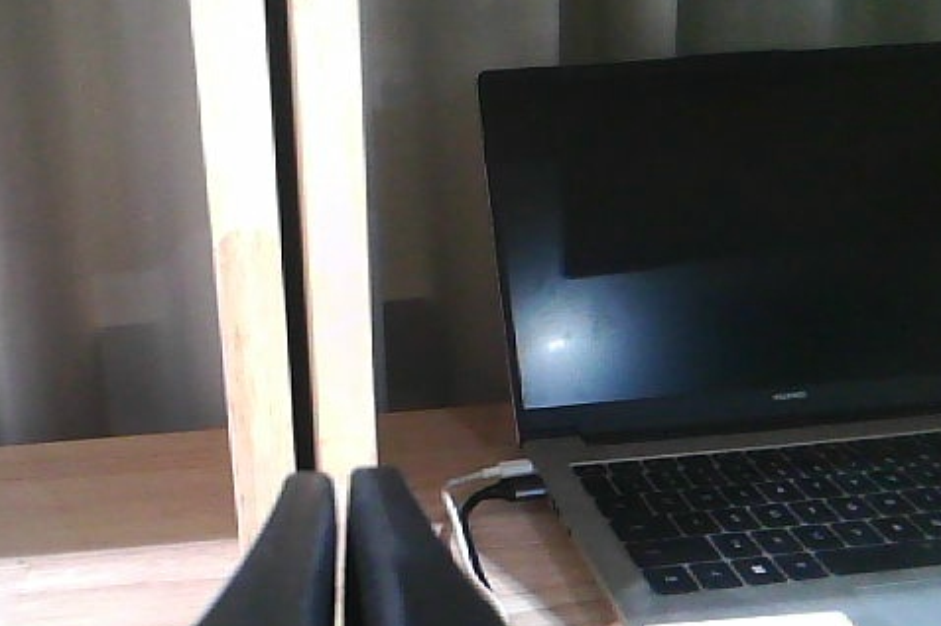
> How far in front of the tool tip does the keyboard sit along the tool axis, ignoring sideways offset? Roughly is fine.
28 cm
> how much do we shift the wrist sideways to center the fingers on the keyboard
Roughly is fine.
right: 26 cm
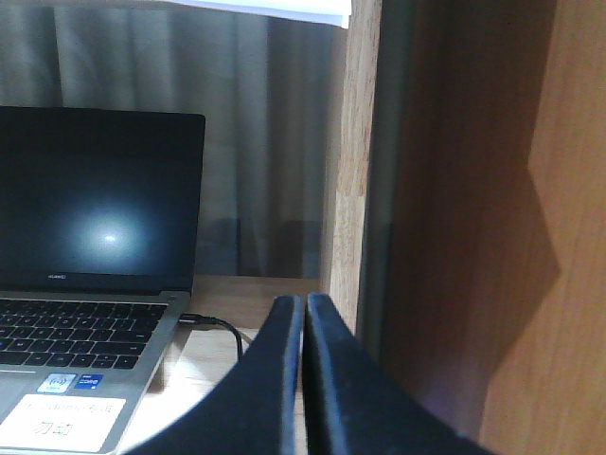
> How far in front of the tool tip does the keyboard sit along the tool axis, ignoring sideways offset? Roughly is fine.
28 cm
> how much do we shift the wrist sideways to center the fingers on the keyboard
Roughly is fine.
left: 23 cm
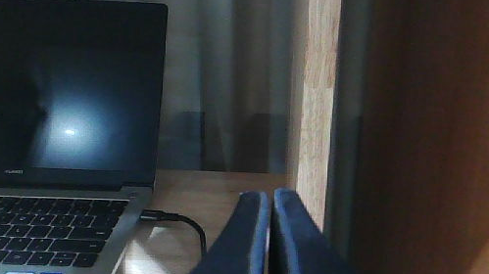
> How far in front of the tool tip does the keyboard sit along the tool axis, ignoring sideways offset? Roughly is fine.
28 cm
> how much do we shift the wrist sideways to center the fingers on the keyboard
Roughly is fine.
left: 24 cm
